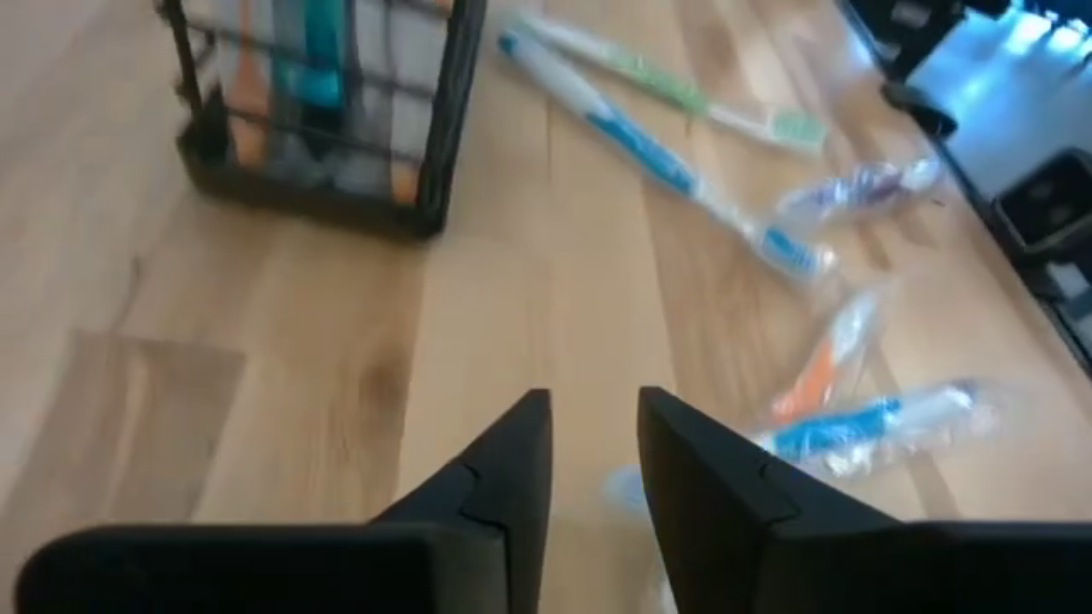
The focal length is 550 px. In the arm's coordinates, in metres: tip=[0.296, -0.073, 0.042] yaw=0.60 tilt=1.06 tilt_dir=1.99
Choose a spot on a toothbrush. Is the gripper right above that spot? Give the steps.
Toothbrush: at (802, 261)
Spot straight below the gripper: (528, 502)
Error right in the image ≈ 0.108 m
Error up in the image ≈ 0.104 m
Image right, in the arm's axes = (cos(yaw), sin(yaw)) = (cos(0.60), sin(0.60)) = (0.825, 0.565)
Image up, in the arm's axes = (-sin(yaw), cos(yaw)) = (-0.565, 0.825)
Move = error right × image right + error up × image up = 0.108 × (0.825, 0.565) + 0.104 × (-0.565, 0.825) = (0.030, 0.147) m
New position = tip + move = (0.296, -0.073) + (0.030, 0.147) = (0.326, 0.074) m
Distance to move = √(0.030² + 0.147²) = 0.150 m
Lined up (within 0.02 m)? 0.150 ≥ 0.02, so no
